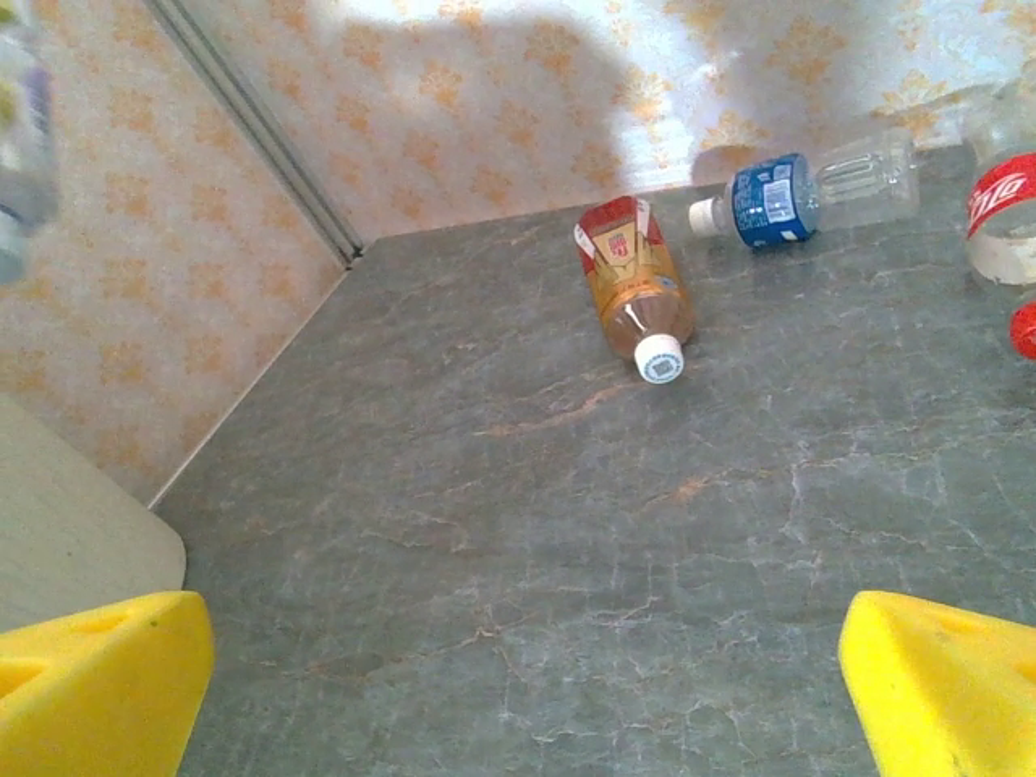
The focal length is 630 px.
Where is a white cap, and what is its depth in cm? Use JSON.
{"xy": [659, 355], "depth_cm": 41.2}
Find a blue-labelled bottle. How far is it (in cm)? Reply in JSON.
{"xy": [774, 203], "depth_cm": 46.1}
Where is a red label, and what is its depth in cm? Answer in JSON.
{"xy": [1009, 185], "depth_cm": 35.7}
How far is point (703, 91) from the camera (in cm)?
55.5
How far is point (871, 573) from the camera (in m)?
0.306
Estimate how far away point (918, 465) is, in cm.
33.3
